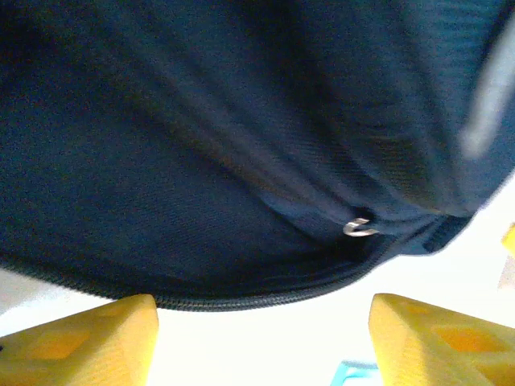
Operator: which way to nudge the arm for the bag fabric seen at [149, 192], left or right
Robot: left
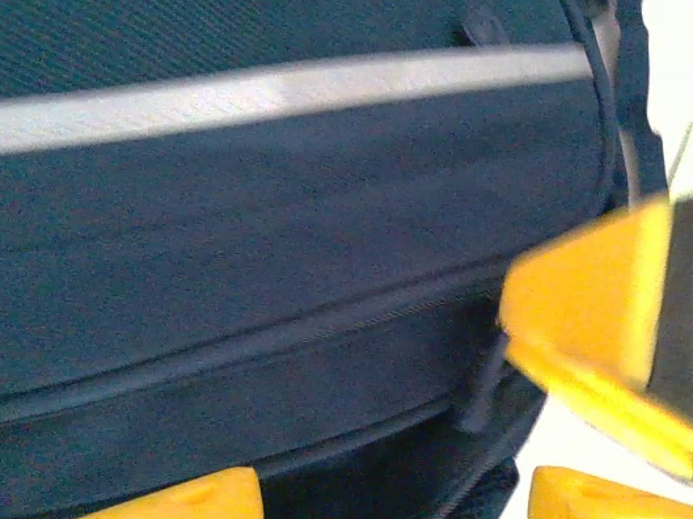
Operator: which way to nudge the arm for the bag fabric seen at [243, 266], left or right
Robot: left
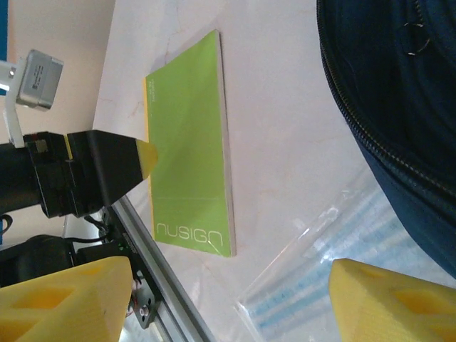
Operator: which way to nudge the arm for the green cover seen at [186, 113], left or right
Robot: left
